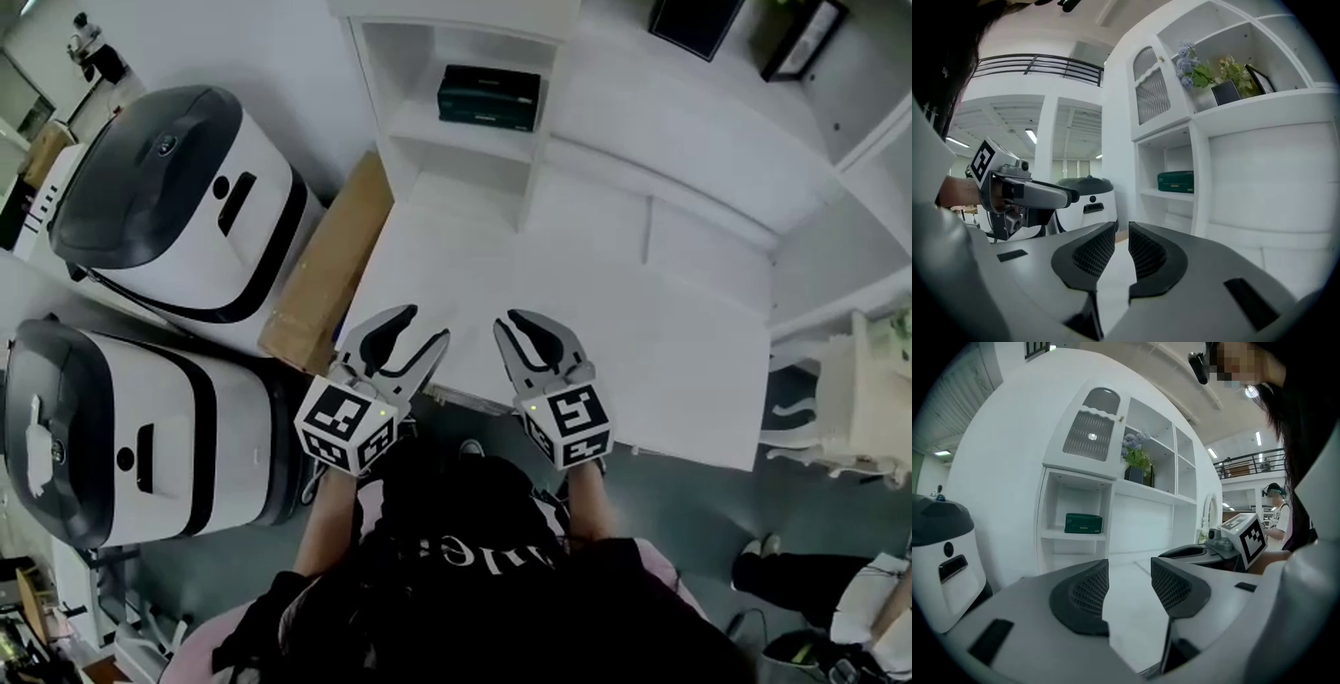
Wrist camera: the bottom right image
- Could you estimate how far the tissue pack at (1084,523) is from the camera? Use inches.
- Roughly 16.2 inches
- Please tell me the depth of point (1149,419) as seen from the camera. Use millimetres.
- Roughly 644 millimetres
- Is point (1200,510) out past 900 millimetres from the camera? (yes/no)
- Yes
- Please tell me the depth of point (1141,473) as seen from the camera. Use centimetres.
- Roughly 56.1 centimetres
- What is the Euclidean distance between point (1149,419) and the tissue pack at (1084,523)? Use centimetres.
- Roughly 92.2 centimetres
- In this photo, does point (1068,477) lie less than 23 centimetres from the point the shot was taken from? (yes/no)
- No
